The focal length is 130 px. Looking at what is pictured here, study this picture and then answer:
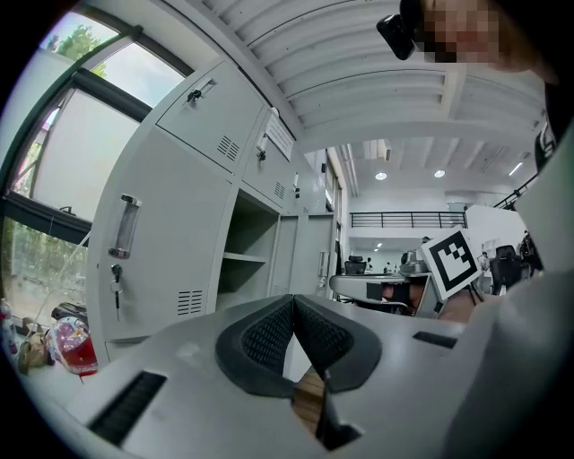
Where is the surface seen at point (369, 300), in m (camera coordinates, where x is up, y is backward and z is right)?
(-0.089, -0.144, 0.100)

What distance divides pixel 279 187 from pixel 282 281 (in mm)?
415

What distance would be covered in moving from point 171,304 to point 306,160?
98.0 centimetres

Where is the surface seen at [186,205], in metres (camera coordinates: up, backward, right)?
(0.054, -0.267, -0.234)

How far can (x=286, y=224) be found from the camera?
23.46 inches

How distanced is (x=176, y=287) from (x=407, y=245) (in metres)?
7.48

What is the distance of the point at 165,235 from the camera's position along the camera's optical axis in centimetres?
22.3

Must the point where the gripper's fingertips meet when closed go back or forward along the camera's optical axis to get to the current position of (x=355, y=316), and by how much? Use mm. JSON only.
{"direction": "back", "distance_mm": 41}

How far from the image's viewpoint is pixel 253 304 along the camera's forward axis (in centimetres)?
8.9

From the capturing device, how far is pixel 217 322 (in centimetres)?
6.3

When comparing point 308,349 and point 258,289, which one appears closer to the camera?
point 308,349

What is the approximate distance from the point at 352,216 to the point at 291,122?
19.358ft

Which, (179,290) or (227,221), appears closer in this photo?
(179,290)

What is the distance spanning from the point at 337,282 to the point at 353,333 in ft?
0.42

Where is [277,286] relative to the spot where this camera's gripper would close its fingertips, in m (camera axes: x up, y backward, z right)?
(-0.186, -0.431, -0.055)

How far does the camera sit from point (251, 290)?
0.60 metres

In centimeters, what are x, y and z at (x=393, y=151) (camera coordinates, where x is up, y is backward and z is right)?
(284.1, -384.1, 382.1)

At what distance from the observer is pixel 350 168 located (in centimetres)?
518.6

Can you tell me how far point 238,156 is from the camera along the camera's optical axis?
401mm

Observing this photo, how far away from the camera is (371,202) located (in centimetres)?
590.2

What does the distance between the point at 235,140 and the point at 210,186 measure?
19.6 centimetres

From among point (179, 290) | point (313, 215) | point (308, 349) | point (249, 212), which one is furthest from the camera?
point (249, 212)

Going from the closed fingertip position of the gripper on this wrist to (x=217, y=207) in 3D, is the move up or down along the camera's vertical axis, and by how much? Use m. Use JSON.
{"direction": "up", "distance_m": 0.113}

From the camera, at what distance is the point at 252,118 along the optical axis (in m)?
0.44

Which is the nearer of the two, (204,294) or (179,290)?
(179,290)

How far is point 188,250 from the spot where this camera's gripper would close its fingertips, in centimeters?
29.3

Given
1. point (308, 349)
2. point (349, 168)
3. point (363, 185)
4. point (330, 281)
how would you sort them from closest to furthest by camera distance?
point (308, 349) → point (330, 281) → point (349, 168) → point (363, 185)
